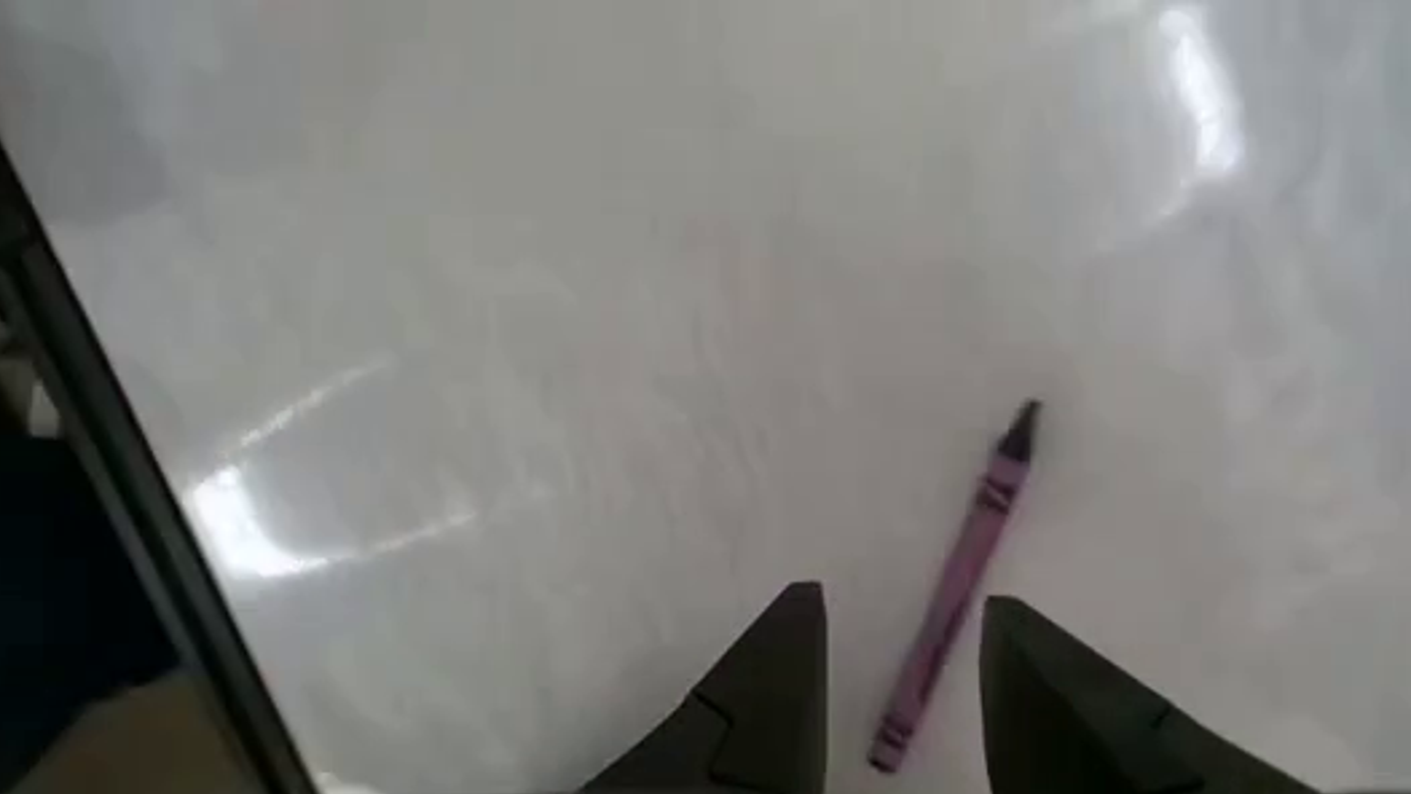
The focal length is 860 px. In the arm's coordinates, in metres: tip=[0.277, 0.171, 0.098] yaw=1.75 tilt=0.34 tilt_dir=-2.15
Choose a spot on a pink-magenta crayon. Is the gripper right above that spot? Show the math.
Pink-magenta crayon: at (1009, 465)
Going straight down, the gripper lands at: (970, 522)
Error right in the picture ≈ 0.008 m
Error up in the picture ≈ 0.013 m
Picture right, in the arm's axes = (cos(yaw), sin(yaw)) = (cos(1.75), sin(1.75)) = (-0.178, 0.984)
Picture up, in the arm's axes = (-sin(yaw), cos(yaw)) = (-0.984, -0.178)
Move = error right × picture right + error up × picture up = 0.008 × (-0.178, 0.984) + 0.013 × (-0.984, -0.178) = (-0.014, 0.006) m
New position = tip + move = (0.277, 0.171) + (-0.014, 0.006) = (0.263, 0.177) m
Distance to move = √((-0.014)² + 0.006²) = 0.015 m
Lined up (within 0.02 m)? 0.015 < 0.02, so yes
